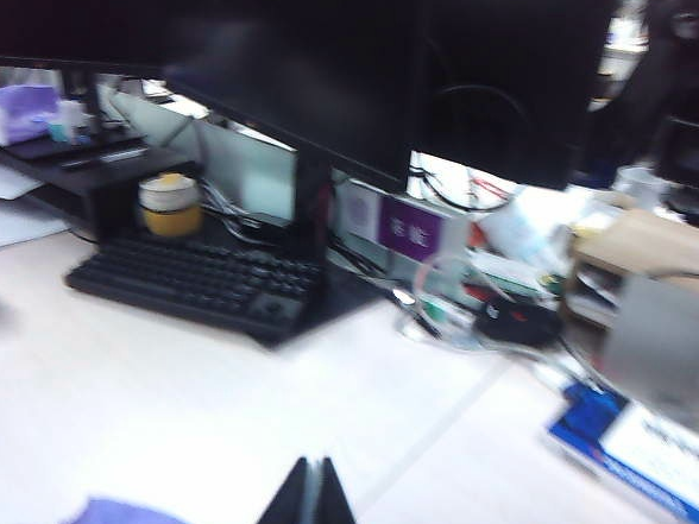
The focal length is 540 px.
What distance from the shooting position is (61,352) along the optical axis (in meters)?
0.688

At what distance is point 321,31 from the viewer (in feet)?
1.774

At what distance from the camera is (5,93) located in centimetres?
94.5

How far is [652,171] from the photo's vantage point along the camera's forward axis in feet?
2.207

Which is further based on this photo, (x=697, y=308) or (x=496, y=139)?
(x=496, y=139)

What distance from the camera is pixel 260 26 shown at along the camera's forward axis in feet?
2.070

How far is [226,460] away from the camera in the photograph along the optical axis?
54.9 centimetres

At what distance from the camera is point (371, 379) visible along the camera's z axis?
65.8 centimetres

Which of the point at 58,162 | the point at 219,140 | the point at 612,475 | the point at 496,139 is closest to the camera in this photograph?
the point at 612,475

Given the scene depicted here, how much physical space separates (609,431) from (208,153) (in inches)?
32.75

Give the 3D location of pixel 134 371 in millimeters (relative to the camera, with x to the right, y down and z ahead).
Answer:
(-257, 131, 660)

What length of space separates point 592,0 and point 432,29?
247 mm

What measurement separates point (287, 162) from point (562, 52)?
0.475 m

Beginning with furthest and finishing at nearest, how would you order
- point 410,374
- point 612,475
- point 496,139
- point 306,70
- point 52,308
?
point 52,308 → point 496,139 → point 410,374 → point 306,70 → point 612,475

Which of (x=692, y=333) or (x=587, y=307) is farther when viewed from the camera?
(x=587, y=307)

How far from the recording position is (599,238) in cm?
71.1

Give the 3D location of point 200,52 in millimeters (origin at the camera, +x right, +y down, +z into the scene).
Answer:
(-214, -300, 781)

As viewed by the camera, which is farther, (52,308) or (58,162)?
(58,162)

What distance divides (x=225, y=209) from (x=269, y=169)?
0.119 metres

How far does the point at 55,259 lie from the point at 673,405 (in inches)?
35.16

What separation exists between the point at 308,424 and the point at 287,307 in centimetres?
17.3

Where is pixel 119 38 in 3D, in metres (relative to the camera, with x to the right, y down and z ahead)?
(-0.381, -0.371, 0.905)

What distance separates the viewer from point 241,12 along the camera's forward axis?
656 mm
